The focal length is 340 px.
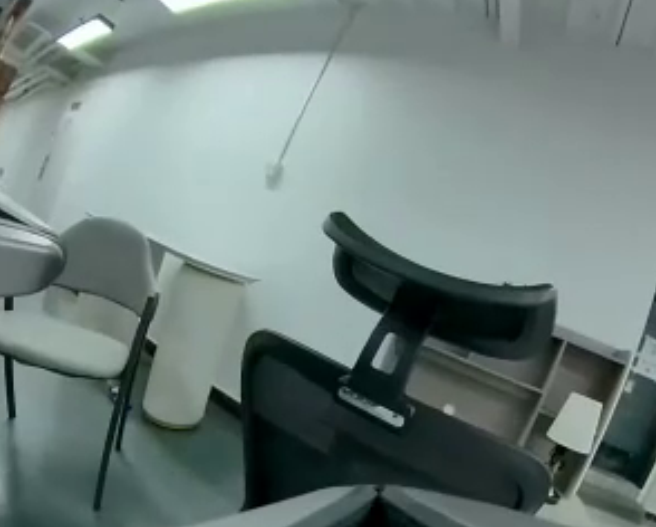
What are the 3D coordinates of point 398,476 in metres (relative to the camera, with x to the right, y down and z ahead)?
(0.094, 0.300, 0.409)

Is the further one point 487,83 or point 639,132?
point 487,83

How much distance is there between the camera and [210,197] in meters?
2.08

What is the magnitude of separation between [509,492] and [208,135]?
97.74 inches

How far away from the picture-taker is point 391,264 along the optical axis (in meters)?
0.35

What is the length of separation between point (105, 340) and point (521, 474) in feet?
3.76

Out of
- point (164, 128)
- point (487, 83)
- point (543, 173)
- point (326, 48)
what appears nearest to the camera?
point (543, 173)

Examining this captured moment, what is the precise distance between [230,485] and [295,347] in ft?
3.29

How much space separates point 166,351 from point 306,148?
1245mm

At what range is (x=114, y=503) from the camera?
777mm

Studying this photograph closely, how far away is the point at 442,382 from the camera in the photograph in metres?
1.24

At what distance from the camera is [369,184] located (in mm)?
1641

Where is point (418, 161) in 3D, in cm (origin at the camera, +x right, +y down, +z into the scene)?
(41.6, -49.1, 156.7)

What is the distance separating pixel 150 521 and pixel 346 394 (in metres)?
0.89

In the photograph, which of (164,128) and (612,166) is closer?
(612,166)

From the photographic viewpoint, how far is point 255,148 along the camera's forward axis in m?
2.03

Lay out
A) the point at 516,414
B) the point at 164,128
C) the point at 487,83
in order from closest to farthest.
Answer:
1. the point at 516,414
2. the point at 487,83
3. the point at 164,128

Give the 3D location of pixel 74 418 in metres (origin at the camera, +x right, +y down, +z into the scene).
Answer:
(-1.024, 0.560, 1.107)

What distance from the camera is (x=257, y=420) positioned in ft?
1.76

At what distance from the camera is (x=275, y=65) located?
217.8cm

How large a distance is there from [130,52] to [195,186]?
103.15 inches

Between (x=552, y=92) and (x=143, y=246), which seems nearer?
(x=143, y=246)

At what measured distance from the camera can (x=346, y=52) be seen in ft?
6.42
